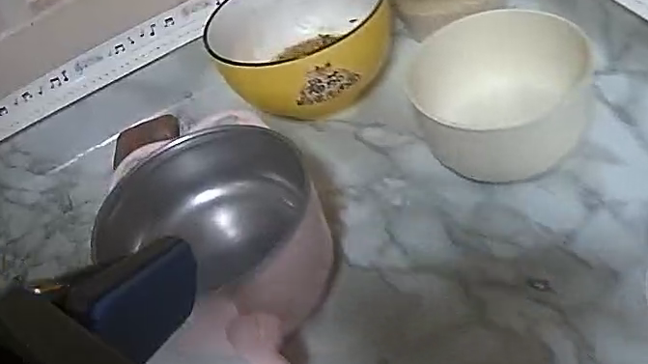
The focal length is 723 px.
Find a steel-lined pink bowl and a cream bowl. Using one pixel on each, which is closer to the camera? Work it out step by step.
Steel-lined pink bowl: at (209, 203), depth ≈ 41.1 cm
Cream bowl: at (499, 92), depth ≈ 48.1 cm
Compare the depths: 41.1 < 48.1
Answer: steel-lined pink bowl
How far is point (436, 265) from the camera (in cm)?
38.9
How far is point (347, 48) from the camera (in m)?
0.45
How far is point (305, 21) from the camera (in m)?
0.56
